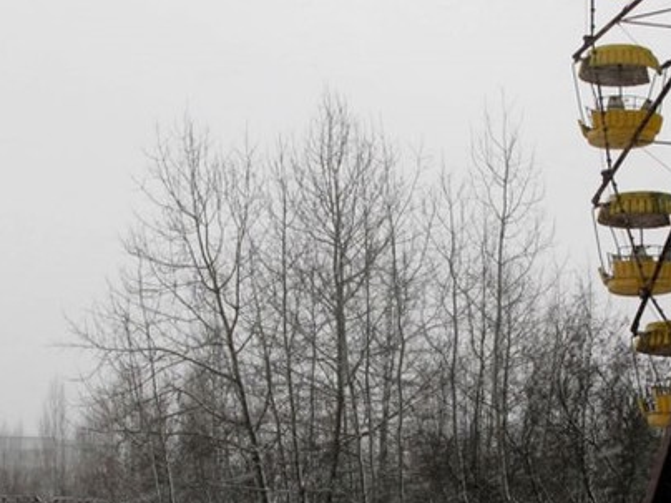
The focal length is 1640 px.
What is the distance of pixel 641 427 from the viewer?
121 ft

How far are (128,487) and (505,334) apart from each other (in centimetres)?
1173

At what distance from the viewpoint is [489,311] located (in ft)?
161

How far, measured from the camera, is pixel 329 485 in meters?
43.8

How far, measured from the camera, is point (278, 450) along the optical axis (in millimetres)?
44547

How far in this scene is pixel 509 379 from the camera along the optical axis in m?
48.1

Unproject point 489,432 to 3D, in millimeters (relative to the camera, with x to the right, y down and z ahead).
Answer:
(4319, 5091, 45894)

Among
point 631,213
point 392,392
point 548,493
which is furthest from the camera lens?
point 392,392

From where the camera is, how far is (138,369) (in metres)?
43.7

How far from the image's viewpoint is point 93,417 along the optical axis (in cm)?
5833

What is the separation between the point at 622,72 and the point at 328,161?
18.3m

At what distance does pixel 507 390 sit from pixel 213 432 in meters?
8.40

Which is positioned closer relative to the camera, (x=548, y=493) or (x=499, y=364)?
(x=548, y=493)

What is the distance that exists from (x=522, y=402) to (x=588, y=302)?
23.6 ft

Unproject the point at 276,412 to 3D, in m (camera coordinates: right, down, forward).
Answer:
(-1.59, 4.37, 44.39)

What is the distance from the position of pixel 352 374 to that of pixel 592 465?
28.4 feet

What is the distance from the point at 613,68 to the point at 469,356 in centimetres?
2081

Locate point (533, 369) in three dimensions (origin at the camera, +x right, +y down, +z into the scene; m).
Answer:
(5.71, 3.39, 46.97)

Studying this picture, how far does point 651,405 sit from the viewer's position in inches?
1040

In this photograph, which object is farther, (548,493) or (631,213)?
(548,493)

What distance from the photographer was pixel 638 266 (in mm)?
26533

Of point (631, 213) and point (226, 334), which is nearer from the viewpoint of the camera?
point (631, 213)

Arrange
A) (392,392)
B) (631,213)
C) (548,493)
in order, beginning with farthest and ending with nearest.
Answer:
(392,392) > (548,493) > (631,213)
